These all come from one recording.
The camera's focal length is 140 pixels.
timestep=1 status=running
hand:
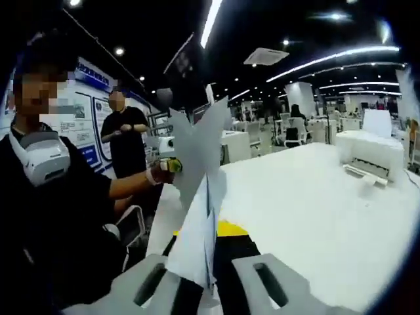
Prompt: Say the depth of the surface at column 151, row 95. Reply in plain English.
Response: Along the camera's viewing axis, the surface at column 151, row 95 is 4.69m out.

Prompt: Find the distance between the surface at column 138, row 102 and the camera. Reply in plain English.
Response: The image puts the surface at column 138, row 102 at a depth of 3.81m.

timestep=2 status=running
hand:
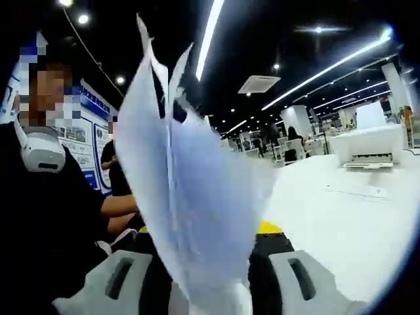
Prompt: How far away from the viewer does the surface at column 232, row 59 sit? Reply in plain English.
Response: Looking through the camera, the surface at column 232, row 59 is about 2.34m away.

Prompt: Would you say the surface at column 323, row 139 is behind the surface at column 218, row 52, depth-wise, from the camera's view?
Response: yes

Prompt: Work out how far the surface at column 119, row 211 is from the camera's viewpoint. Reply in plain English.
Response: The camera is separated from the surface at column 119, row 211 by 0.41m.

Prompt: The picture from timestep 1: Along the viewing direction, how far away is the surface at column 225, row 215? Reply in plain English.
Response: The surface at column 225, row 215 appears at a camera distance of 0.37m.

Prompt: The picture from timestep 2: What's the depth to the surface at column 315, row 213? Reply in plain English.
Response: The surface at column 315, row 213 appears at a camera distance of 0.23m.

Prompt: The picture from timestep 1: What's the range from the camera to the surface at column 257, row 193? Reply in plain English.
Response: The range from the camera to the surface at column 257, row 193 is 0.45m.

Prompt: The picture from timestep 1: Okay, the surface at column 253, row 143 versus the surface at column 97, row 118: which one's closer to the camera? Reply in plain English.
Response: Comparing the surface at column 253, row 143 and the surface at column 97, row 118, the smaller distance from the camera belongs to the surface at column 97, row 118.

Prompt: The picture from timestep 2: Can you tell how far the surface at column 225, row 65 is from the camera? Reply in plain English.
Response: The range from the camera to the surface at column 225, row 65 is 2.53m.

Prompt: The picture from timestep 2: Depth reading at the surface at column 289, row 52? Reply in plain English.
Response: Relative to the camera, the surface at column 289, row 52 sits at a depth of 1.99m.

